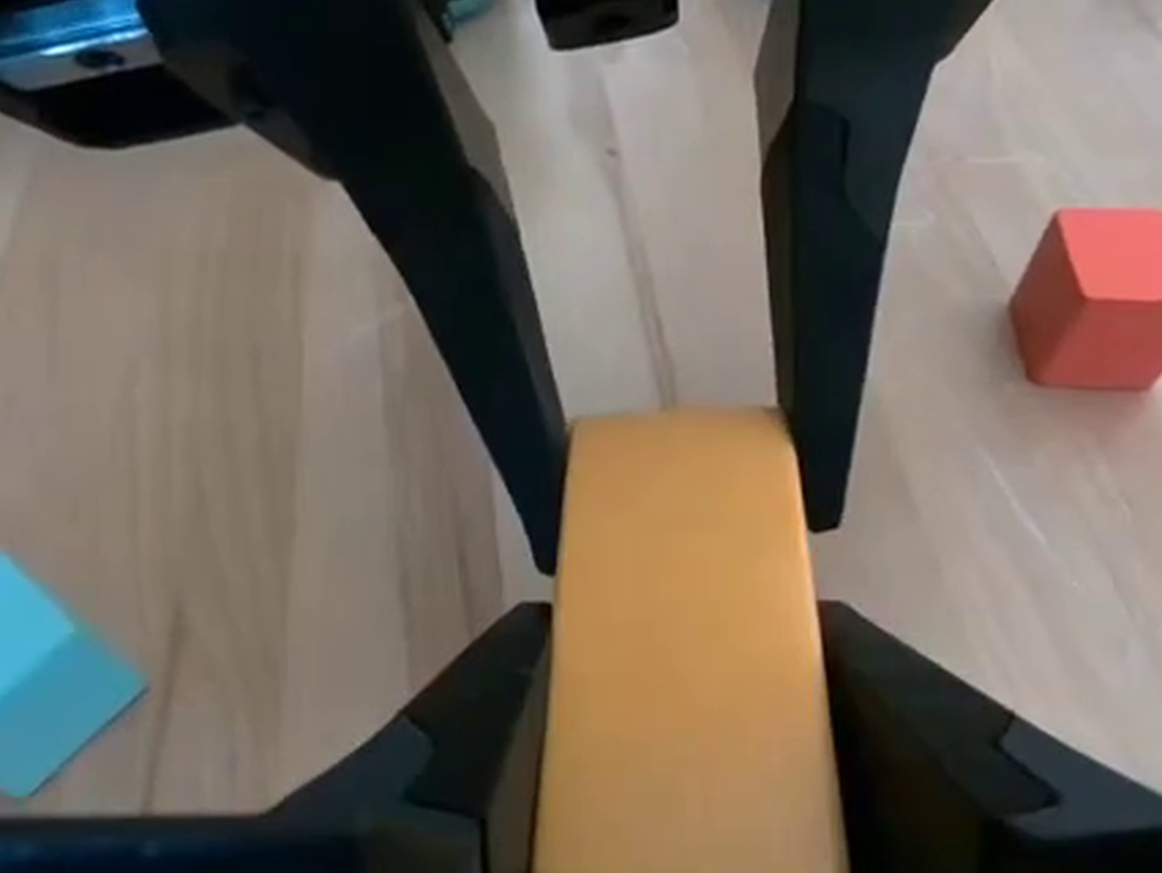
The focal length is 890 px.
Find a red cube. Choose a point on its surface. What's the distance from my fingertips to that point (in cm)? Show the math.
Where the fingertips would meet: pixel (679, 636), depth ≈ 10.9 cm
Red cube: pixel (1116, 298), depth ≈ 18.9 cm
Ahead = object depth - fingertip depth = 18.9 - 10.9 = 8.0 cm
Right of the fingertips ≈ 10.2 cm
Down from the fingertips ≈ -5.8 cm
Straight-line distance = √(ahead² + right² + down²) = √(8.0² + 10.2² + (-5.8)²) = 14.2 cm
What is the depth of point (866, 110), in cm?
9.9
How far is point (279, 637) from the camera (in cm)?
18.8
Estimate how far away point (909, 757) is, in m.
0.074
